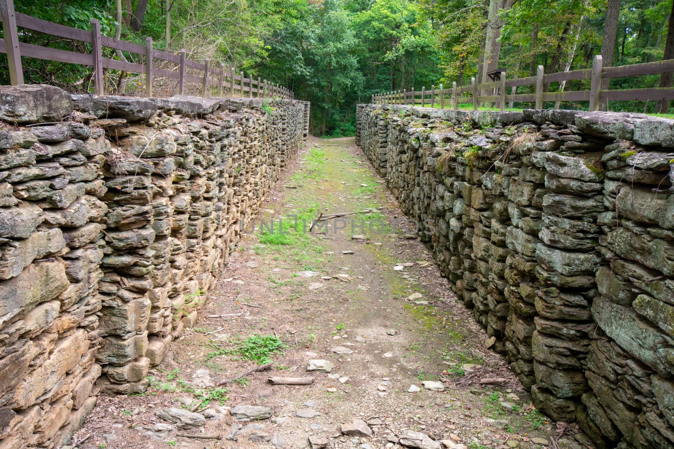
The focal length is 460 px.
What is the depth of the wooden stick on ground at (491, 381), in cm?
550.4
